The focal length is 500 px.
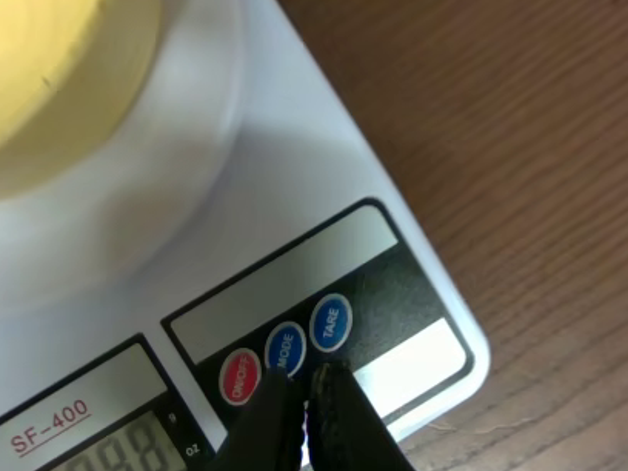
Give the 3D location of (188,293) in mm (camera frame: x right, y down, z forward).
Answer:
(-34, 15, 135)

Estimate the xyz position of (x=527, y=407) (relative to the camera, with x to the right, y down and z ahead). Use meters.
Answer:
(0.063, 0.051, 0.150)

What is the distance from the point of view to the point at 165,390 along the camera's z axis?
0.135m

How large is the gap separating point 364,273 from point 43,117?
85 millimetres

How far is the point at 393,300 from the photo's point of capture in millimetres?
136

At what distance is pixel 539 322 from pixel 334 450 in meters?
0.108

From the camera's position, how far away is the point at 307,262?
13.5 cm

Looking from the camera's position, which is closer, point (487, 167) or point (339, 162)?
point (339, 162)

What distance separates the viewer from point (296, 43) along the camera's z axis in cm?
14.0

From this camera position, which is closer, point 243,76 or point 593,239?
point 243,76

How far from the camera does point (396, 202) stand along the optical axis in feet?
0.448

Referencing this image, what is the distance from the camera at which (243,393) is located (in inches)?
5.32

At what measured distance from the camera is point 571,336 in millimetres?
152

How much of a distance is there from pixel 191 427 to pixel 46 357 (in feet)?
0.142

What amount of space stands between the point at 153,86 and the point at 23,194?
0.041m

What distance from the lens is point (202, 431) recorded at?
13.5 cm

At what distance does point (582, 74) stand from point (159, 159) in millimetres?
135

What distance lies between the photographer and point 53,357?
0.439ft

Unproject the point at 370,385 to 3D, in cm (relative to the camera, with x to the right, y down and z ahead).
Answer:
(1.5, 4.0, 13.6)

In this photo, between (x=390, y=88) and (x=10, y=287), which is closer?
(x=10, y=287)

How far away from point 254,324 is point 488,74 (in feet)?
0.354
